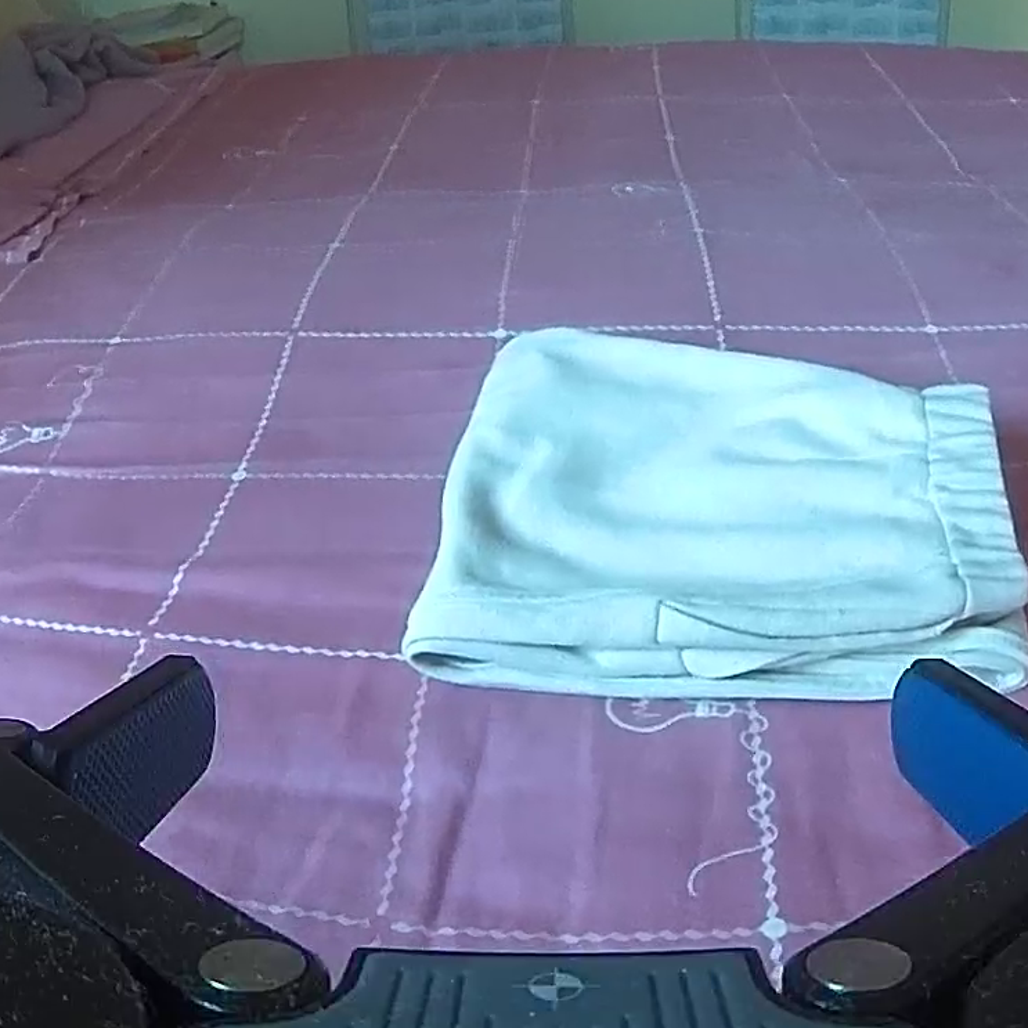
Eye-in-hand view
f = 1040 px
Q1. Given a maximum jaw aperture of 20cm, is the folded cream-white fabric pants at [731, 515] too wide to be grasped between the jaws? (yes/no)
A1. yes

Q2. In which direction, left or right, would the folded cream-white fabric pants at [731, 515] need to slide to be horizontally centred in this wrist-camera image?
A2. left

